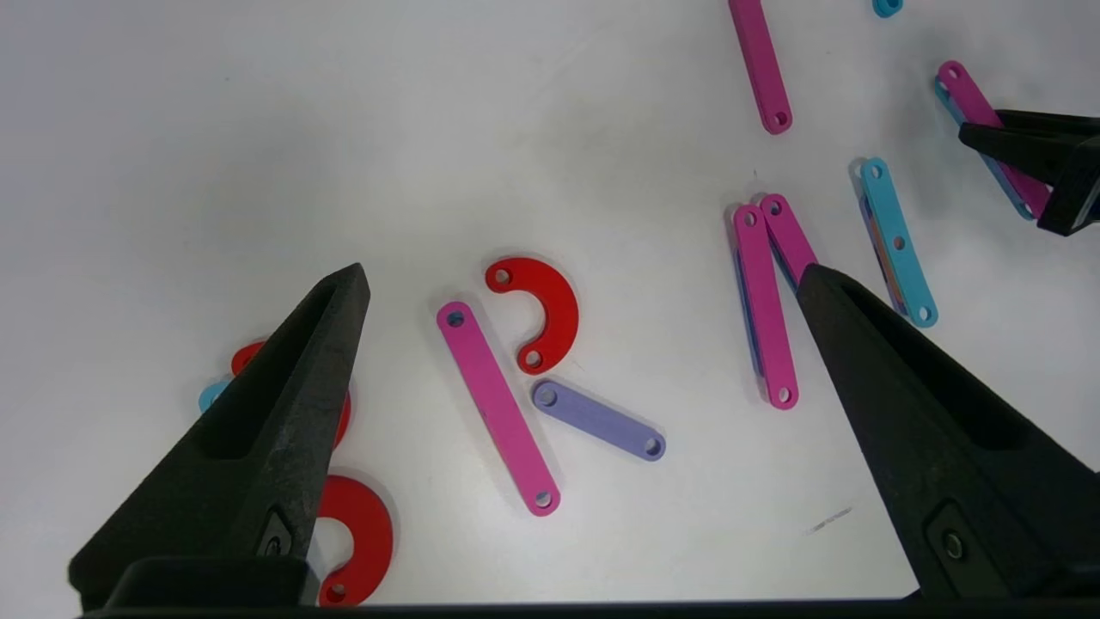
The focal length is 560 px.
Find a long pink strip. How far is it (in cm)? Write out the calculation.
Location: (750, 229)
Opposite edges: (745, 205), (785, 408)
Span in the image = sqrt((785 - 745)**2 + (408 - 205)**2) = 207 px
Actual span ~ 13.1 cm
Depth = focal length * actual span / span in the image = 560 * 13.1 / 207 = 35.4 cm
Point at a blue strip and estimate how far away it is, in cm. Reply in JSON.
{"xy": [880, 194], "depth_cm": 36.9}
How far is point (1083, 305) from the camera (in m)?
0.41
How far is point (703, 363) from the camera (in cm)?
34.6
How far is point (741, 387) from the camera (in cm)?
35.1
